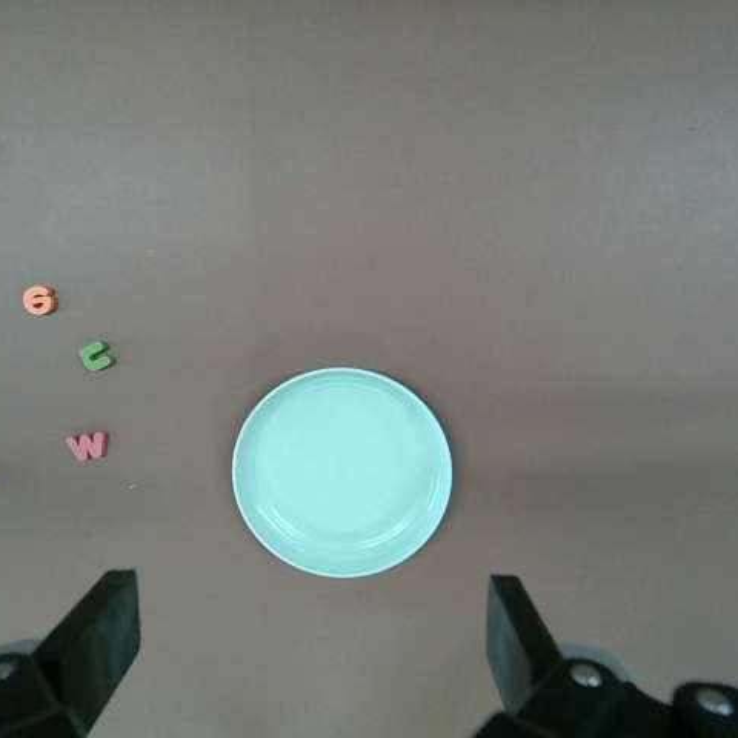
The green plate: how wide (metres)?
Roughly 0.199 m.
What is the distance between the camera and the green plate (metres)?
Roughly 0.554 m.
